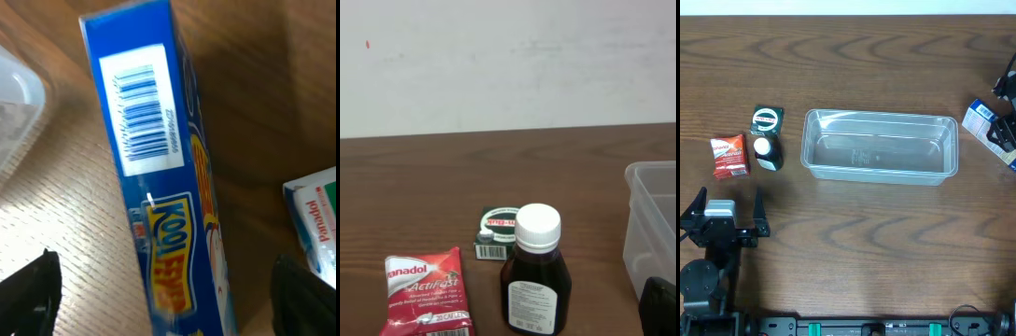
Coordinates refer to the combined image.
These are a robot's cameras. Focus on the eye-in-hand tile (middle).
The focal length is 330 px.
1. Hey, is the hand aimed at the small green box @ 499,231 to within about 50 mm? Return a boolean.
False
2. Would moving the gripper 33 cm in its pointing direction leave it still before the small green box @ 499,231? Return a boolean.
False
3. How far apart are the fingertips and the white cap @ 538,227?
11.8 cm
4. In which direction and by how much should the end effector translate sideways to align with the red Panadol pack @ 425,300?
Left 4.0 cm
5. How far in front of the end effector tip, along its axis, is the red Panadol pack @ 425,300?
11.4 cm
